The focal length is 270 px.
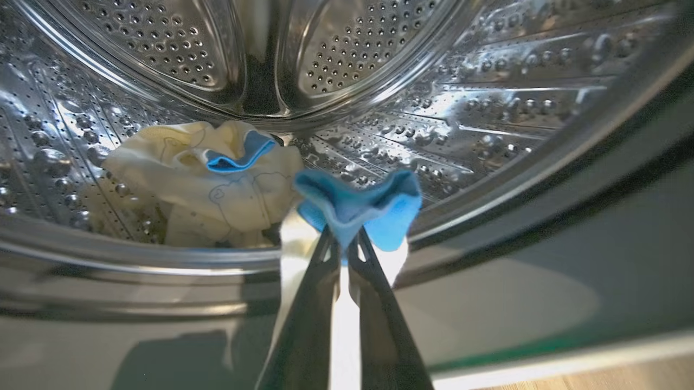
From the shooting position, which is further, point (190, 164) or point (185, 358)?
point (190, 164)

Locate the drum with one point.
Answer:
[461,108]

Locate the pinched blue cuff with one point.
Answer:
(357, 206)

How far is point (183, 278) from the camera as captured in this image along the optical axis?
175 millimetres

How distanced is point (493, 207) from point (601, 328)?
7.5 centimetres

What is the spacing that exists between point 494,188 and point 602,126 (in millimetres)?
61

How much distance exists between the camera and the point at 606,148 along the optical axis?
0.12 meters

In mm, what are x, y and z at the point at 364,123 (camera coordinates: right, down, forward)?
(24, -92, 377)

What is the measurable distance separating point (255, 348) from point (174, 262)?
0.08 meters

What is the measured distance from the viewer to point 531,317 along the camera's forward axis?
0.422 feet

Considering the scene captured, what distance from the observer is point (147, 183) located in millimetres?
236

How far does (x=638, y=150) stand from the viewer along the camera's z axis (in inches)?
4.13

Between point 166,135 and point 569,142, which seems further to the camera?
point 166,135

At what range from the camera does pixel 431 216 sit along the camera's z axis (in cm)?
19.2

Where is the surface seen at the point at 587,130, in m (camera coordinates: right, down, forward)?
(0.119, -0.029, 0.127)

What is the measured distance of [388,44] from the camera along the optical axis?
1.152 feet

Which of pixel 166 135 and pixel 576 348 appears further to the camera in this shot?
pixel 166 135

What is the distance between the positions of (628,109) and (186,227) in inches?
12.14

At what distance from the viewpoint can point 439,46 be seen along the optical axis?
13.34 inches
